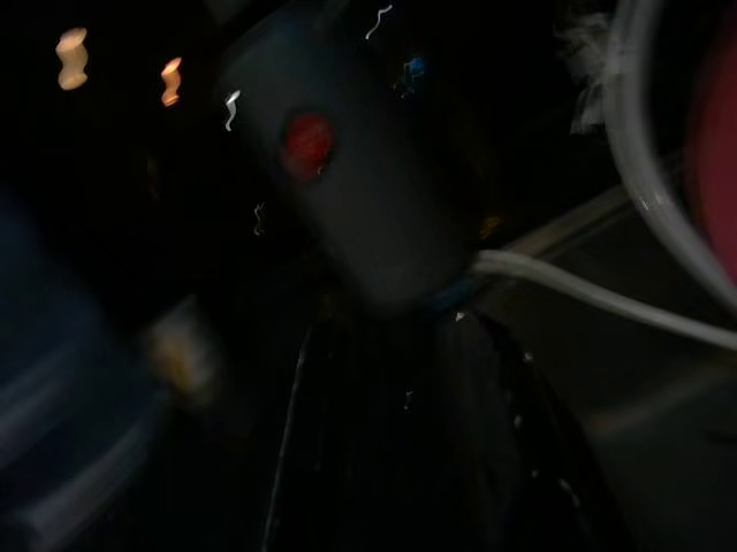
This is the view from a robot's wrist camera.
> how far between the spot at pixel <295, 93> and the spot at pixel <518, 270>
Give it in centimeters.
23 centimeters
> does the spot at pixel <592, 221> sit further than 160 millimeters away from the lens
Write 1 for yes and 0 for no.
1
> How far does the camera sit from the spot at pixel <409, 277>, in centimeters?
40 centimeters
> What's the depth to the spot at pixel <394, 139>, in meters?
0.36 meters
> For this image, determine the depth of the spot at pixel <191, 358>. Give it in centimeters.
48 centimeters
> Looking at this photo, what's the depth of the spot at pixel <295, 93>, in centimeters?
36 centimeters
